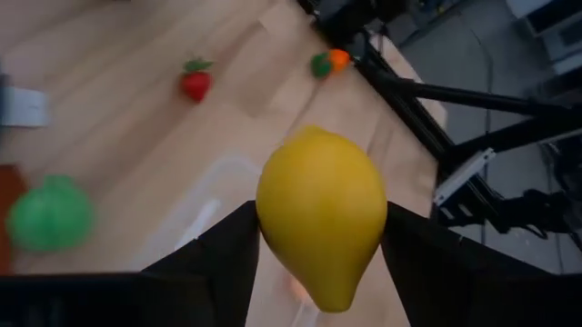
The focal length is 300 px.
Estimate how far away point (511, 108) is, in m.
0.512
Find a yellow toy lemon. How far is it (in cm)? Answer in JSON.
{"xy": [319, 213], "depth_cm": 8.4}
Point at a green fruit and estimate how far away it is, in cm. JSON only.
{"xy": [50, 213], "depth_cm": 21.0}
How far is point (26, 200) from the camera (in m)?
0.214
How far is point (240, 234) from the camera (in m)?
0.078
